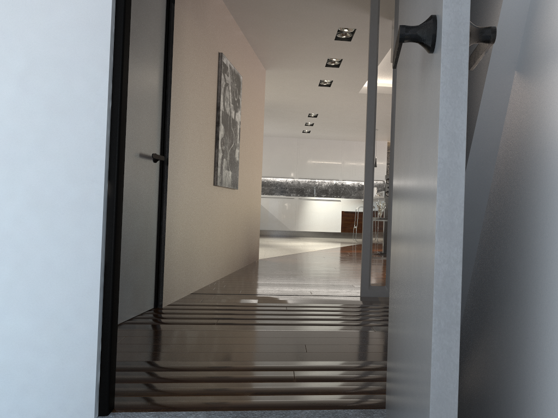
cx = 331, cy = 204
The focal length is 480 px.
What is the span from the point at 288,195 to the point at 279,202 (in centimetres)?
74

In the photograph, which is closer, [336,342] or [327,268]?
[336,342]

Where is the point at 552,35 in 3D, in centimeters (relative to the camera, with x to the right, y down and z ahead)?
(34, -26, 74)

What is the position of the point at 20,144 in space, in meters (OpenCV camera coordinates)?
(-0.94, -0.18, 1.45)

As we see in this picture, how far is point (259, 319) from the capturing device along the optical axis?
9.51 ft

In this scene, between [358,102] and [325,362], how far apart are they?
637 cm

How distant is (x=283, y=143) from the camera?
12154 millimetres

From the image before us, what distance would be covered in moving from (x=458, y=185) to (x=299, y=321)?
2.32 m

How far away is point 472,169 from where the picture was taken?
1.05 meters

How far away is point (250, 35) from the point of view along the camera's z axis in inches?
200

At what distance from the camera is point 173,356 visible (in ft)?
6.97

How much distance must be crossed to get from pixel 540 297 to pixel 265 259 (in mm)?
5759

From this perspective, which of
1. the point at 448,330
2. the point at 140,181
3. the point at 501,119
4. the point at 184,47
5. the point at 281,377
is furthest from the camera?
the point at 184,47

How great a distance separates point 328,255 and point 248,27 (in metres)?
3.59

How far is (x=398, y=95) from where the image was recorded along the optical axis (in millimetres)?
1525

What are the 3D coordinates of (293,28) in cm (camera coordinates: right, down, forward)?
(-38, -178, 484)

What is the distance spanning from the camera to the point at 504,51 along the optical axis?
903mm

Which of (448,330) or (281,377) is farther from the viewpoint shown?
(281,377)

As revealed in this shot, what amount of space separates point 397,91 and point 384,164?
2.27 m

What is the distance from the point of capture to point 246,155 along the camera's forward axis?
5357 millimetres

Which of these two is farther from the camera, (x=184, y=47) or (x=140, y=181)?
(x=184, y=47)

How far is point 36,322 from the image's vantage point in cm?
145

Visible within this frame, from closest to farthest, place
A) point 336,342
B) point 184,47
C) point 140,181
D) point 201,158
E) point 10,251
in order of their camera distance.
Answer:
1. point 10,251
2. point 336,342
3. point 140,181
4. point 184,47
5. point 201,158
